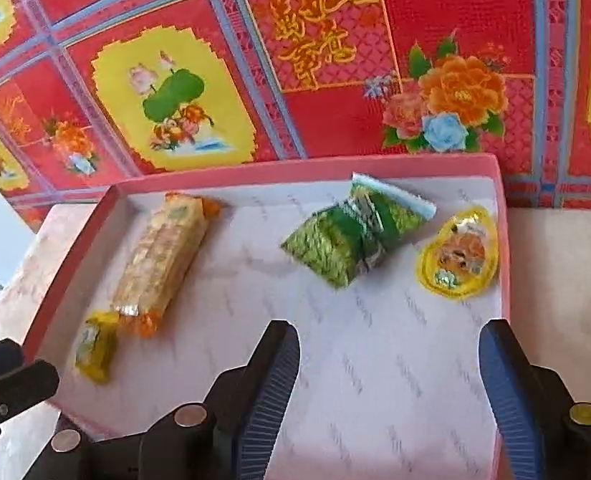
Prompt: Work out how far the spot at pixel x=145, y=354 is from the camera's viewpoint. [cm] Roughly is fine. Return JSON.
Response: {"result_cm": 25}

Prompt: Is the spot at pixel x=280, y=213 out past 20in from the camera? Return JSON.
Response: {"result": false}

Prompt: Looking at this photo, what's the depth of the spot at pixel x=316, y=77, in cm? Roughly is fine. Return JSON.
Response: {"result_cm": 21}

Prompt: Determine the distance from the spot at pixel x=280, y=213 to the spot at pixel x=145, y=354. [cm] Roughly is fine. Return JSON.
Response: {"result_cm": 12}

